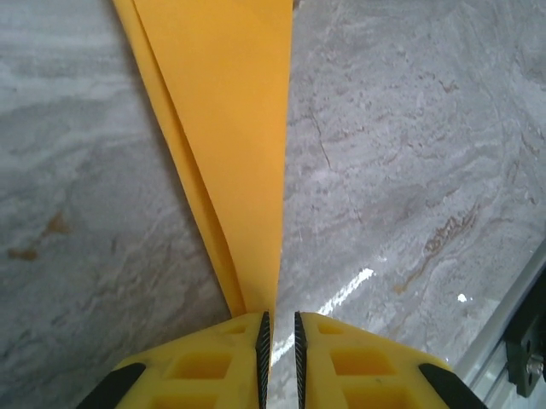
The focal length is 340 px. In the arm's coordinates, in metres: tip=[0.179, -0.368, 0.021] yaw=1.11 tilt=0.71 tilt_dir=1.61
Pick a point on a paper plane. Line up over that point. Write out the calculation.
Paper plane: at (229, 128)
Where the gripper would land: (262, 317)
Offset right in the picture ≈ -0.015 m
Offset up in the picture ≈ 0.055 m
Picture right, in the arm's axes = (cos(yaw), sin(yaw)) = (cos(1.11), sin(1.11)) = (0.445, 0.896)
Picture up, in the arm's axes = (-sin(yaw), cos(yaw)) = (-0.896, 0.445)
Move = offset right × picture right + offset up × picture up = -0.015 × (0.445, 0.896) + 0.055 × (-0.896, 0.445) = (-0.056, 0.011) m
Goal = tip + move = (0.179, -0.368) + (-0.056, 0.011) = (0.123, -0.357) m
Distance to move = √((-0.056)² + 0.011²) = 0.057 m
Lined up before moving (within 0.02 m)? 0.057 ≥ 0.02, so no
